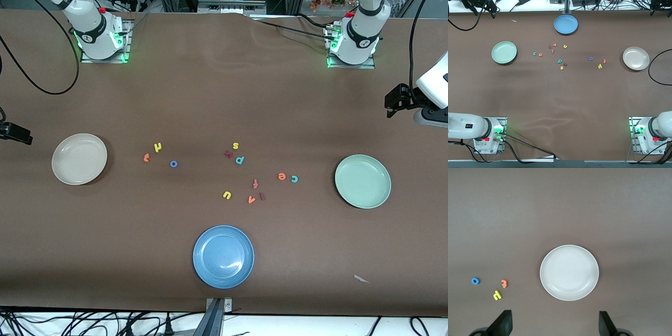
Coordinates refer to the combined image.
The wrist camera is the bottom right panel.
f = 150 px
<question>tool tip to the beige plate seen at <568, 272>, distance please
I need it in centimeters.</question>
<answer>Estimated at 35.5 cm.</answer>
